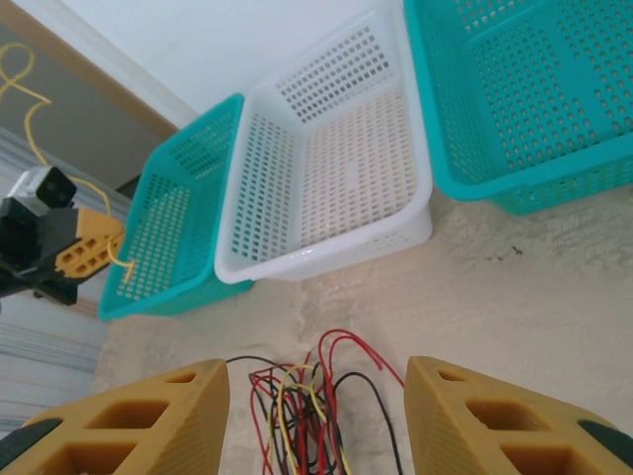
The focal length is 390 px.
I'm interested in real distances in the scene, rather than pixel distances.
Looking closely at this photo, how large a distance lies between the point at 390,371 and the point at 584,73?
1.176 ft

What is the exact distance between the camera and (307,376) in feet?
1.429

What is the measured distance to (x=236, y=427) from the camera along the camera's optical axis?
0.462m

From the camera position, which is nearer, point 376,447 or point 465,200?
point 465,200

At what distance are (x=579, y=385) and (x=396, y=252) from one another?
0.206 m

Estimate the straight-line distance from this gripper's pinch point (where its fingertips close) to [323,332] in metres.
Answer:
0.364

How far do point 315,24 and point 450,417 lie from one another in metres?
0.655

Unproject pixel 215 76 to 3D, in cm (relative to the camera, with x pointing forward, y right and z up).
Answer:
(71.0, -18.1, 29.0)

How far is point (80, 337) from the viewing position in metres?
0.784

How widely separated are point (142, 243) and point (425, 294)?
1.635 feet

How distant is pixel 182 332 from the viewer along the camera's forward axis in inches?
24.20

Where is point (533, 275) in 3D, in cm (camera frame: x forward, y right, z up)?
(34.0, 19.3, -3.6)

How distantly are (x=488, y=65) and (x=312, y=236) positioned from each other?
30.5 centimetres

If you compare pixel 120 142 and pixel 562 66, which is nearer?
pixel 562 66

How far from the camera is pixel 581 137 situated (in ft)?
1.210

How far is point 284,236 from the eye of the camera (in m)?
0.535

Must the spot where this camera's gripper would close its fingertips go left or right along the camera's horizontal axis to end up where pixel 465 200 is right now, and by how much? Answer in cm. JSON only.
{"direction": "right", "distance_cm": 11.5}

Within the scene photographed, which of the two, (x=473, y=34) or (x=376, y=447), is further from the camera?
(x=473, y=34)

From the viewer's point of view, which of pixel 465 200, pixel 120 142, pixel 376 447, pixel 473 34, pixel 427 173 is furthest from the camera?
pixel 120 142

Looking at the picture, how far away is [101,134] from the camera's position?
9.242 feet

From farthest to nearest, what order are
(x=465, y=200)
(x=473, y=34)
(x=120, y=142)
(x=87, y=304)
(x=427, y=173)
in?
(x=120, y=142) > (x=87, y=304) > (x=473, y=34) > (x=427, y=173) > (x=465, y=200)

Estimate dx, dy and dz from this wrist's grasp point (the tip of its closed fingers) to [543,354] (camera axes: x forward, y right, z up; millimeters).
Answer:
(215, 183, -62)

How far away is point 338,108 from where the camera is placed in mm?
607

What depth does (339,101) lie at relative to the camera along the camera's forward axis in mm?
602

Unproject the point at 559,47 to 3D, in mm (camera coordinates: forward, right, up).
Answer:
(425, 270, 207)

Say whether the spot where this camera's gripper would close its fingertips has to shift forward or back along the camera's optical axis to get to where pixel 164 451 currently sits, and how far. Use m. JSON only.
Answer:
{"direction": "back", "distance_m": 0.036}

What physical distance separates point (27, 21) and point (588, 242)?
2.766 feet
